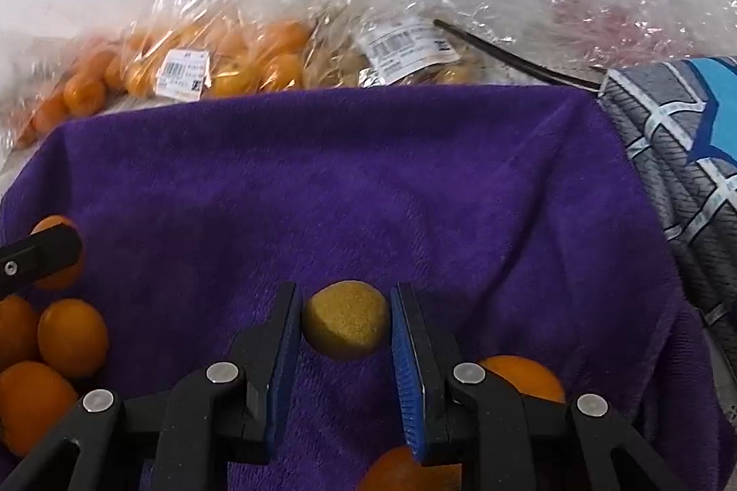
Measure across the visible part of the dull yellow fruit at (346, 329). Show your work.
Physical size ≈ 2.3 cm
Edge pixels: (346, 280), (346, 360)
Size in pixels = 360 - 280 = 80 px
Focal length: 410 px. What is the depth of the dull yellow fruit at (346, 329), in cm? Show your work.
Distance from the camera = focal length · physical size / size in pixels = 410 · 2.3 / 80 = 11.8 cm
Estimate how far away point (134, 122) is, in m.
0.220
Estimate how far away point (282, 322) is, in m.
0.094
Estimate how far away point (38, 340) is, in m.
0.128
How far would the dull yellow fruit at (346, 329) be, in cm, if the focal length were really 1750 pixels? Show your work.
Distance from the camera = focal length · physical size / size in pixels = 1750 · 2.3 / 80 = 50.3 cm
